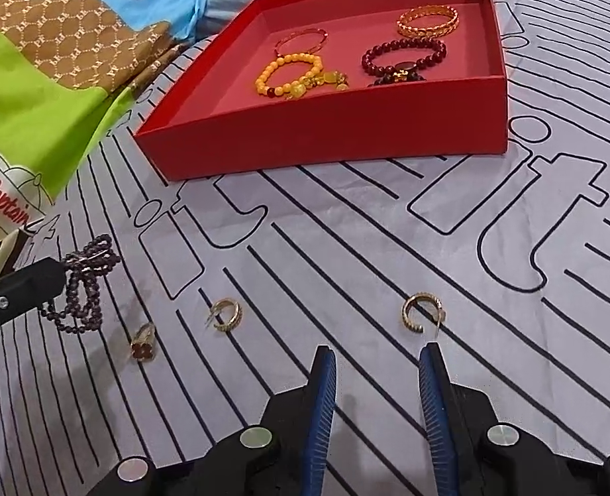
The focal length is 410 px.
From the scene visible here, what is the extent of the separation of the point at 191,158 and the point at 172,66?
0.283 meters

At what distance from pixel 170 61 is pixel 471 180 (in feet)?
1.617

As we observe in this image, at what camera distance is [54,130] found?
415 millimetres

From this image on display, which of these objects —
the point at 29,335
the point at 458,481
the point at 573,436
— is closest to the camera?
the point at 458,481

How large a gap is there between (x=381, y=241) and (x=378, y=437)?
0.094 meters

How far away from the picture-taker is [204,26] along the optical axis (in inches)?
22.45

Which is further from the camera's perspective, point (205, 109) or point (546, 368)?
point (205, 109)

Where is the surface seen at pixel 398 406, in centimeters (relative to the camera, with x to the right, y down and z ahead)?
(3.5, 6.2, 15.0)

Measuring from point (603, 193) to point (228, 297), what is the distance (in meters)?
0.202

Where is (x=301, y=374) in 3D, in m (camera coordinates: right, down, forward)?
(-0.002, 0.055, 0.174)

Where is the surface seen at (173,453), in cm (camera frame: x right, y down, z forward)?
(-6.7, 9.6, 17.3)

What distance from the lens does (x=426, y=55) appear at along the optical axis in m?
0.287

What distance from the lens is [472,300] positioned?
163 millimetres

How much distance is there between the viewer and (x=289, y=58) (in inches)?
13.77

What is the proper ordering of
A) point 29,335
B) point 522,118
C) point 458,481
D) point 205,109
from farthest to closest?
1. point 205,109
2. point 29,335
3. point 522,118
4. point 458,481

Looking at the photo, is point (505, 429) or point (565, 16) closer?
point (505, 429)

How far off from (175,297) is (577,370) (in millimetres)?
207

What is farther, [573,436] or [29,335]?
[29,335]

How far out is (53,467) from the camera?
193mm

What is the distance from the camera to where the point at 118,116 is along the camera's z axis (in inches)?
18.64

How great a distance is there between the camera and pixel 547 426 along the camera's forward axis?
12.1 centimetres

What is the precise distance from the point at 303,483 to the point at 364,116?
18.0 cm

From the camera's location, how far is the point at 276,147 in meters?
0.243
